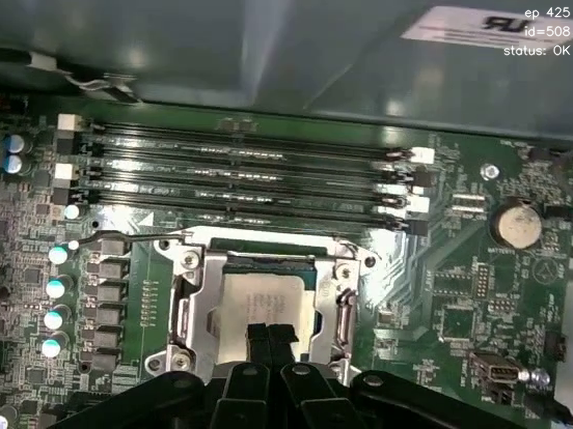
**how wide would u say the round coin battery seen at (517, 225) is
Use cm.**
2.2 cm

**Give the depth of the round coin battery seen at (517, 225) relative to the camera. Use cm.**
18.5 cm

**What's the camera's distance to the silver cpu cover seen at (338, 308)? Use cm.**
18.5 cm

